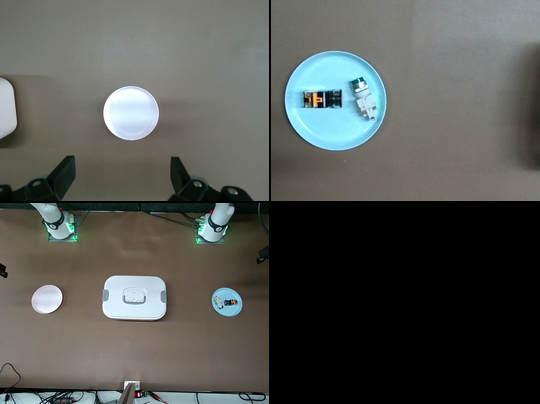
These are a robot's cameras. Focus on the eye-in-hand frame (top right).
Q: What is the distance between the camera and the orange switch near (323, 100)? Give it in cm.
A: About 58.7 centimetres.
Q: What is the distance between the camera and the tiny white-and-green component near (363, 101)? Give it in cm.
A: About 57.4 centimetres.
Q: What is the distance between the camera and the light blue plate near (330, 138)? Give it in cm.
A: About 61.3 centimetres.
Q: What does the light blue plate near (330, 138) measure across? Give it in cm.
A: About 18.7 centimetres.
